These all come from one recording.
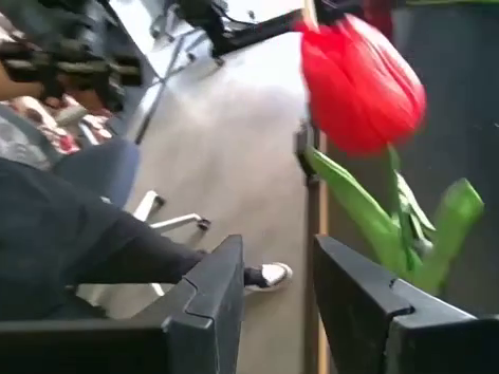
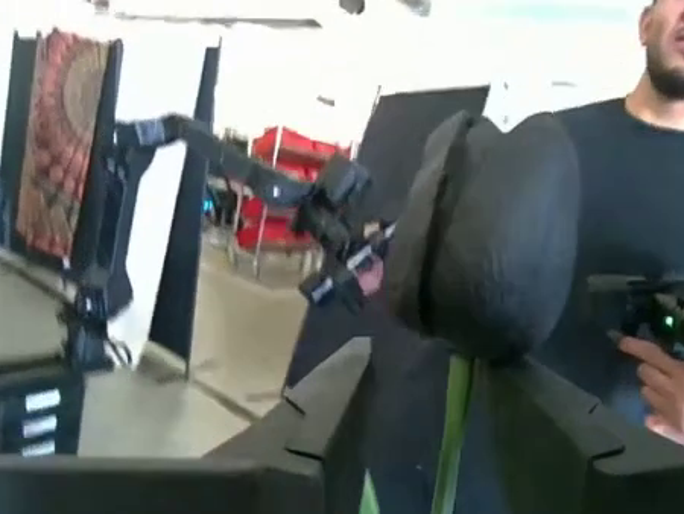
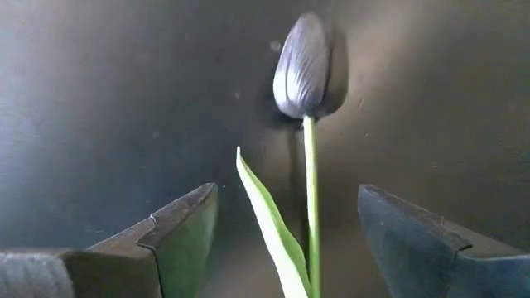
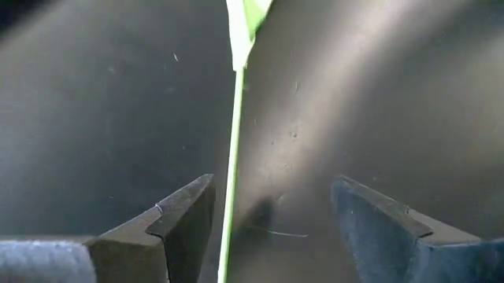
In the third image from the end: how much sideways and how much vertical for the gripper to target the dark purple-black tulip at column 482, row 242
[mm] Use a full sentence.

Lining the jaws up with the dark purple-black tulip at column 482, row 242 requires a translation of 9mm to the right and 29mm up.

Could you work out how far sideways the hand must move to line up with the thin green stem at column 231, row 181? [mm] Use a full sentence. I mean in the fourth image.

Measured sideways from the fingers, the position of the thin green stem at column 231, row 181 is 23mm to the left.

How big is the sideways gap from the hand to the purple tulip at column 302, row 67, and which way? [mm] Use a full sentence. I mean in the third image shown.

Taken left-right from the claw, the purple tulip at column 302, row 67 is located 4mm to the right.

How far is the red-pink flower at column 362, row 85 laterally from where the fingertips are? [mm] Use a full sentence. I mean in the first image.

Taken left-right from the claw, the red-pink flower at column 362, row 85 is located 20mm to the right.

